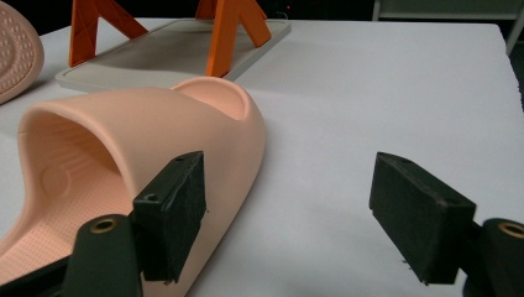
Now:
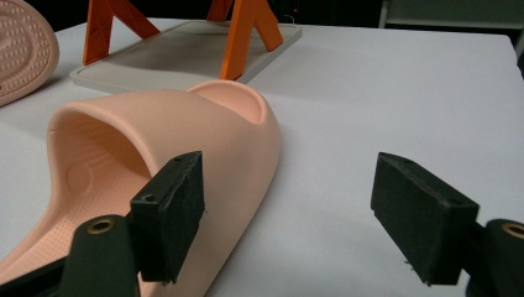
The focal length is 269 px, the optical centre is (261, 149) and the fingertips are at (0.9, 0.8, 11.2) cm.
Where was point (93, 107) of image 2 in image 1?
[62, 106]
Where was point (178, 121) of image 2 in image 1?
[153, 119]
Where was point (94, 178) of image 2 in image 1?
[72, 180]
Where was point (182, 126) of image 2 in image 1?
[156, 124]
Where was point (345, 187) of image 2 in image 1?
[332, 181]
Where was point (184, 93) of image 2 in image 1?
[165, 91]
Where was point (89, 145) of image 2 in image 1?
[65, 146]
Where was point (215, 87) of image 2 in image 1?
[199, 84]
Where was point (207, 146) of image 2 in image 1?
[187, 144]
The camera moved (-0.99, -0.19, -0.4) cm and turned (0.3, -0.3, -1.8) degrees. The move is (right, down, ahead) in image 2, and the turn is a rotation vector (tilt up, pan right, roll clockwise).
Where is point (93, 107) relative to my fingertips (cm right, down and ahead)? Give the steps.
Same point in image 1: (62, 106)
Lens distortion: small
Without the rotation = (62, 106) rotated by (-0.3, 0.3, 1.8) degrees = (66, 101)
Shift in x = 66 - 93 = -27 px
Pixels from centre = 66 - 261 = -195 px
Depth = (focal length × move right - pixels from centre × move ahead) / shift = (269 × (-0.99) - (-195) × (-0.4)) / (-27) = (-266.31 - 78) / (-27) = -344.31 / (-27) = 12.8 cm
Right of the camera = (x - centre x) × depth / focal length = (93 - 261) × 12.8 / 269 = -8.0 cm
Down from the camera = (y - centre y) × depth / focal length = (107 - 149) × 12.8 / 269 = -2.0 cm
Offset = (right, down, depth) - fingertips = (-8.0, -2.0, 12.8) - (0.9, 0.8, 11.2) = (-8.9, -2.8, 1.6) cm
Between the fingers? no
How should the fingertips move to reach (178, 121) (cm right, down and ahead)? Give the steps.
Same point in image 1: (153, 119)
Lens distortion: small
Without the rotation = (153, 119) rotated by (-0.3, 0.3, 1.8) degrees = (156, 117)
Shift in x = 156 - 178 = -22 px
Pixels from centre = 156 - 261 = -105 px
Depth = (focal length × move right - pixels from centre × move ahead) / shift = (269 × (-0.99) - (-105) × (-0.4)) / (-22) = (-266.31 - 42) / (-22) = -308.31 / (-22) = 14.0 cm
Right of the camera = (x - centre x) × depth / focal length = (178 - 261) × 14.0 / 269 = -4.3 cm
Down from the camera = (y - centre y) × depth / focal length = (121 - 149) × 14.0 / 269 = -1.5 cm
Offset = (right, down, depth) - fingertips = (-4.3, -1.5, 14.0) - (0.9, 0.8, 11.2) = (-5.2, -2.3, 2.8) cm
Between the fingers? no
